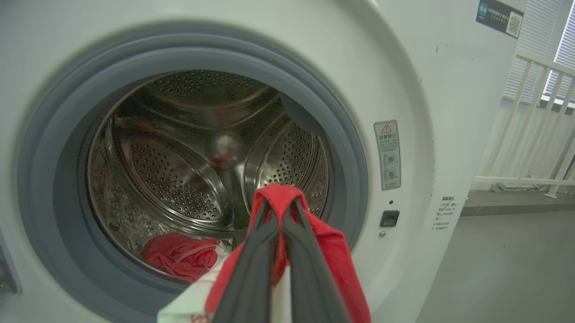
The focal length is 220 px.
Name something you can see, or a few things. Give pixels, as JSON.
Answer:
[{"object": "steel drum", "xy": [179, 170]}]

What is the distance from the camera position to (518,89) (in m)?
1.251

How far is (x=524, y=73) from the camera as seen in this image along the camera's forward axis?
3.997 ft
